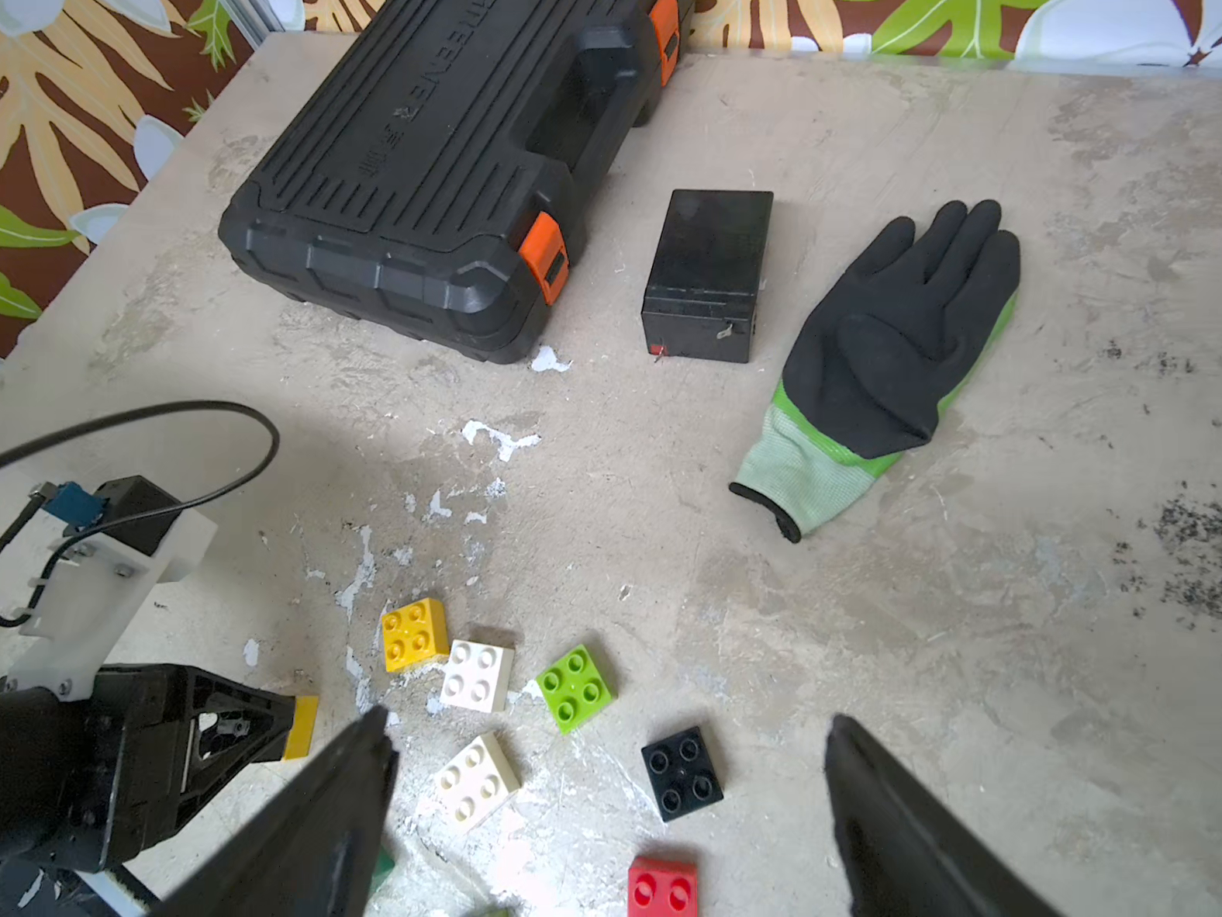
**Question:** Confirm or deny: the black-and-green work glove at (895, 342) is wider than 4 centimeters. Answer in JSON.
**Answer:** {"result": true}

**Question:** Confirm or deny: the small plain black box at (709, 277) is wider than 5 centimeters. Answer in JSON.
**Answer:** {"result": true}

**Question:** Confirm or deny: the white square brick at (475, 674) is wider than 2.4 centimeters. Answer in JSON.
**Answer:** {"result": true}

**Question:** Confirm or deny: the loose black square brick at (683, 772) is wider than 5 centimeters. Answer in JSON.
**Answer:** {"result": false}

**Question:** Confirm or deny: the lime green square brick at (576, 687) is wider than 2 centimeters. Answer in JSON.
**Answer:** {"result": true}

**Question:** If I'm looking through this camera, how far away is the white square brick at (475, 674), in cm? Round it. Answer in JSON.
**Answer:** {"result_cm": 30}

